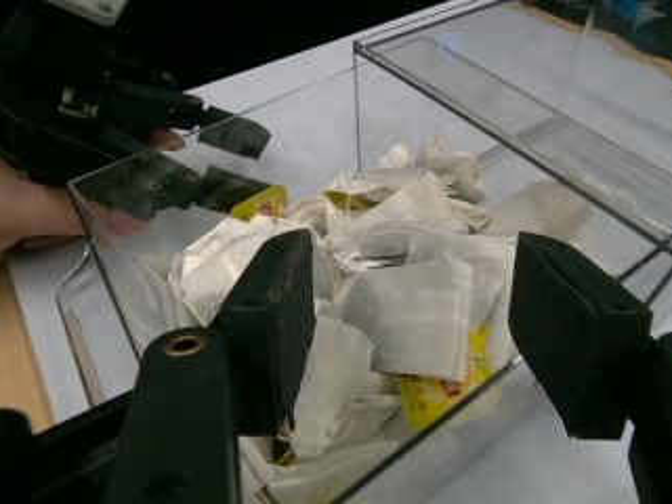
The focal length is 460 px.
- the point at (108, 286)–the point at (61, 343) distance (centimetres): 13.3
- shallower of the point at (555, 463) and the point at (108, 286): point at (108, 286)
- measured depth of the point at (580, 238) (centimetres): 17.4
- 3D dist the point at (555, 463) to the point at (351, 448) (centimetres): 10.2
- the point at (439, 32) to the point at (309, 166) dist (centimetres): 9.0
